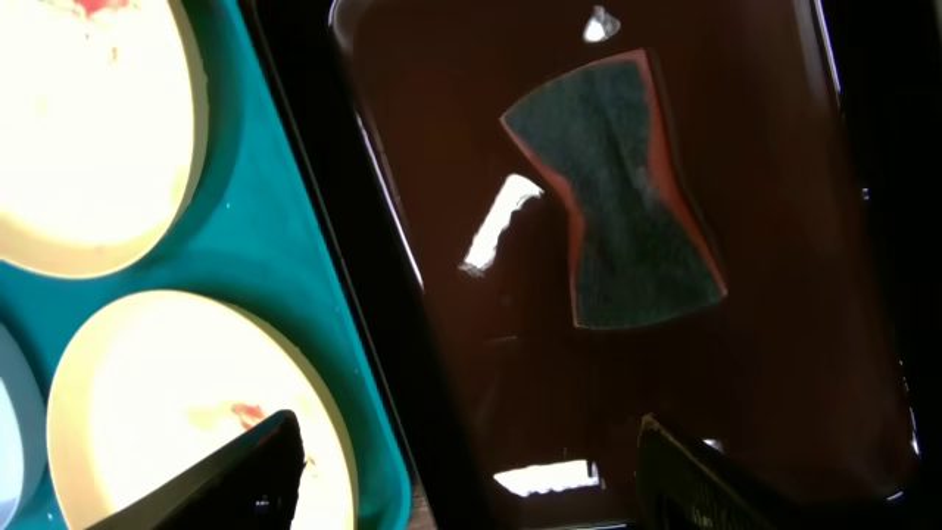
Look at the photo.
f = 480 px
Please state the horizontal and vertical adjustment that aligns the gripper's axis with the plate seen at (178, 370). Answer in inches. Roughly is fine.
left by 6 inches, down by 3 inches
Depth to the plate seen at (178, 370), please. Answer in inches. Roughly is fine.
10 inches
